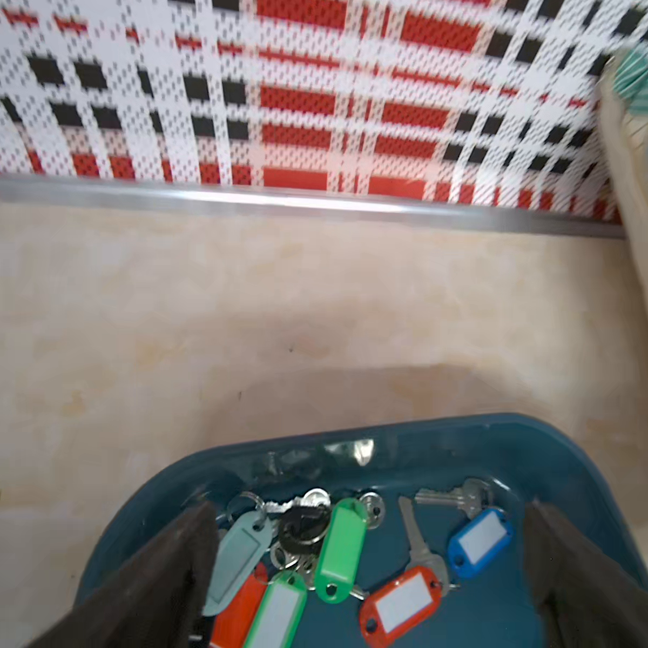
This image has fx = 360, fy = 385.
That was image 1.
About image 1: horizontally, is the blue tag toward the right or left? right
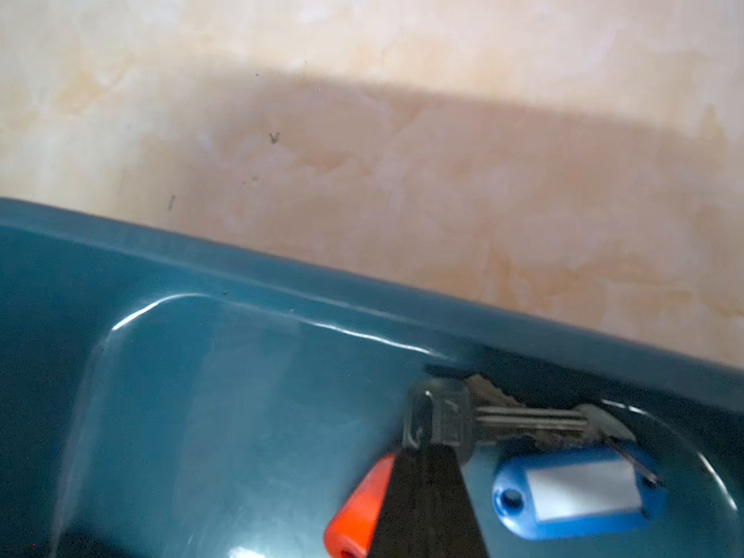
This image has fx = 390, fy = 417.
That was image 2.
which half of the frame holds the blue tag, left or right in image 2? right
